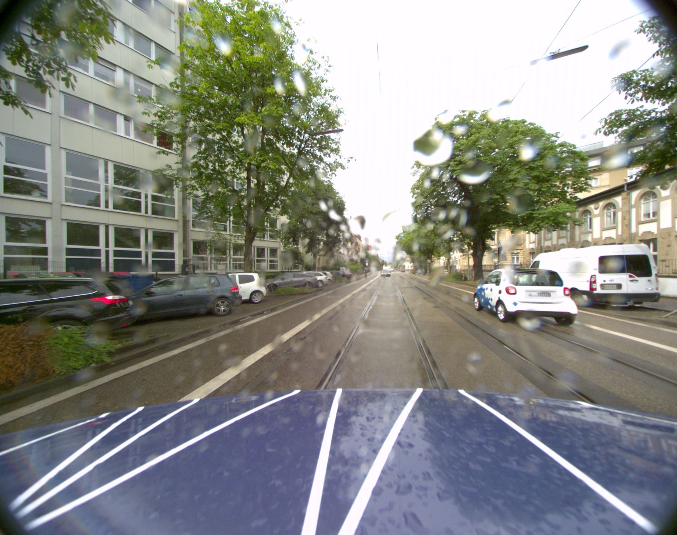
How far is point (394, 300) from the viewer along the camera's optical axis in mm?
12051

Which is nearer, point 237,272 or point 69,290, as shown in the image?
point 69,290

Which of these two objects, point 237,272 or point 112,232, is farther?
point 237,272

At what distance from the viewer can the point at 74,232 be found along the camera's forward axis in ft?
51.3

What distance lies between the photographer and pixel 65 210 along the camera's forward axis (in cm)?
1239

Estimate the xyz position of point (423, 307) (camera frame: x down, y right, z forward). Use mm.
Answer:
(1562, 3510, 10014)

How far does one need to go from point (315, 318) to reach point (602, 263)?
10859 millimetres

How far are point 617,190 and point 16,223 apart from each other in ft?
133

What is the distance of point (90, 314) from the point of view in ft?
16.0

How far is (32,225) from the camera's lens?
12841mm

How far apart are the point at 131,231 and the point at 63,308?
15891 millimetres

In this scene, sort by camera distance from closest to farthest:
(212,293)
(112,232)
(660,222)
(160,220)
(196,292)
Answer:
(212,293)
(196,292)
(112,232)
(160,220)
(660,222)

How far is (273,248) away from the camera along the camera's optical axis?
29129 millimetres

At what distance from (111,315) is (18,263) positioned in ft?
40.1

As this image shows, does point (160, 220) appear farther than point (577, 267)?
Yes

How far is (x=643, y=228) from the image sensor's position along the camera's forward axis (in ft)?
58.6

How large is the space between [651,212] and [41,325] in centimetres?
3175

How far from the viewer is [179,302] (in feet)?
24.3

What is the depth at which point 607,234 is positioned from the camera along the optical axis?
20863mm

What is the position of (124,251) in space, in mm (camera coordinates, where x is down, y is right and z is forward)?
(-1141, -12943, 14268)

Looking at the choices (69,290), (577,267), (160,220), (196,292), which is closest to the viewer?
(69,290)

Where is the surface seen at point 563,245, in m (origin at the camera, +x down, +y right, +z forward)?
(-2.73, 24.37, 25.86)

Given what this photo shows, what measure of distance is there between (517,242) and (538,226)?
98.9 ft
